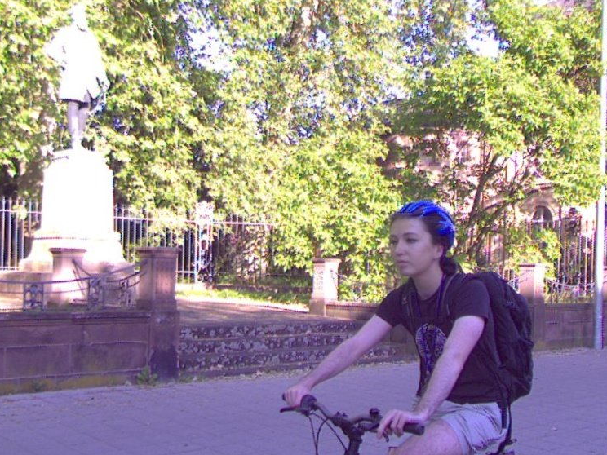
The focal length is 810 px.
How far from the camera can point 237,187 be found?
28630mm

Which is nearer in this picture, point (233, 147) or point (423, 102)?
point (423, 102)

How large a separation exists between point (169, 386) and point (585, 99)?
31.8 feet

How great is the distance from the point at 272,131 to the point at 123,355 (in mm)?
29025

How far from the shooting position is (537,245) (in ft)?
61.8

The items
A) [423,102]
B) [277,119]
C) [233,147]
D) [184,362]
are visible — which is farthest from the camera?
[277,119]

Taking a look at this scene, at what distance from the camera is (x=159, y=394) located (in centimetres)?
802

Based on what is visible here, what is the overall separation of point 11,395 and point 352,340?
5603 mm

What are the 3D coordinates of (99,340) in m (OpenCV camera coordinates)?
(-2.18, 1.16, 8.49)

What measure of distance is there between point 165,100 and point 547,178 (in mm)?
11400

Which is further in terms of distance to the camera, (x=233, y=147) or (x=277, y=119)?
(x=277, y=119)

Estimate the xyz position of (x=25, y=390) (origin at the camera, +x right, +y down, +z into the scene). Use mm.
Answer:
(-2777, 1562, 7873)

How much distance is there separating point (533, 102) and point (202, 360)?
7830 millimetres

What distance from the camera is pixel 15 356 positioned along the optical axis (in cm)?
784

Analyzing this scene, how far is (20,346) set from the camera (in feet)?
25.8

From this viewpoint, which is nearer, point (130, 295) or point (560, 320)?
point (130, 295)

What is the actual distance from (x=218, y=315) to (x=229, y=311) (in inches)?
30.5

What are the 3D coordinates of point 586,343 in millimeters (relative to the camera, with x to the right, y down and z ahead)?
(5268, 2109, 15351)

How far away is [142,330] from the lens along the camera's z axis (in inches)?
349

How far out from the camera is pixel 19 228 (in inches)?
1046

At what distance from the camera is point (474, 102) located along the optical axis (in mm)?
15243

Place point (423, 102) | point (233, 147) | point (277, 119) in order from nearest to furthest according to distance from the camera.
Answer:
1. point (423, 102)
2. point (233, 147)
3. point (277, 119)

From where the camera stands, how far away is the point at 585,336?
15.5 metres
